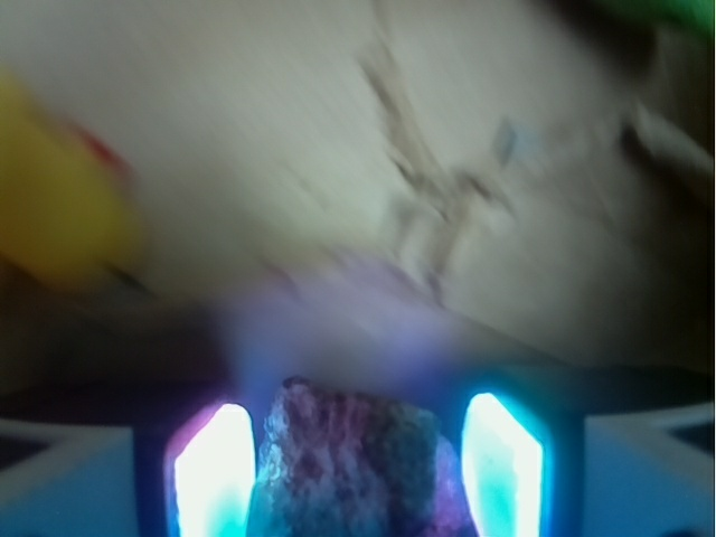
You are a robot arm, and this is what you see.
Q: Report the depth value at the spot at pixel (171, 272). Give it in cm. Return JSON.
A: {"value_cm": 7.2}
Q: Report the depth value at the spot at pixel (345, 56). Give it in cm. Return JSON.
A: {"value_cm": 7.2}
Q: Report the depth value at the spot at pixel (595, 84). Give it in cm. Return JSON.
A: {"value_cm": 8.4}
